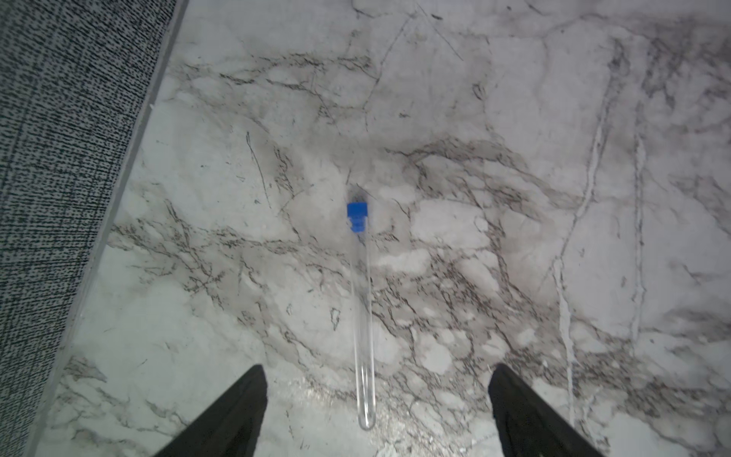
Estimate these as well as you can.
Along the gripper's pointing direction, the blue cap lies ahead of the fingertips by 11.5cm.
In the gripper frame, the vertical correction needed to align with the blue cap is 1.9cm up.
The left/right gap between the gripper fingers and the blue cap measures 1.2cm to the left.
